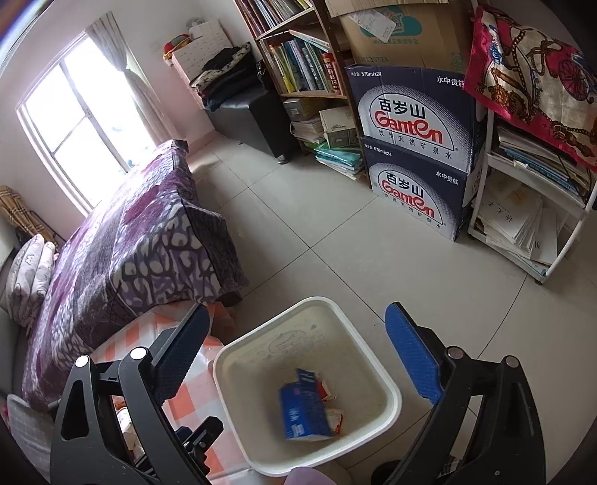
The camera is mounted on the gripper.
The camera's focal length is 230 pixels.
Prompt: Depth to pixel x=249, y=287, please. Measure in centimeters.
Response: ~73.7 cm

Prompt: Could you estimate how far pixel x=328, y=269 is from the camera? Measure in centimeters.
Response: ~68.0 cm

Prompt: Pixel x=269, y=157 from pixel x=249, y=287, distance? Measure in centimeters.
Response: ~86.7 cm

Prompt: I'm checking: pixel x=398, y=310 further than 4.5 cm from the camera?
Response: yep

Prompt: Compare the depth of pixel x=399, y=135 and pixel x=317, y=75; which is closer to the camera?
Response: pixel x=399, y=135

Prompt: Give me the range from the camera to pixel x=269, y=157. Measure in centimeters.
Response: ~130.5 cm

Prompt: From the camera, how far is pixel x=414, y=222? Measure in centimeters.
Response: ~67.3 cm

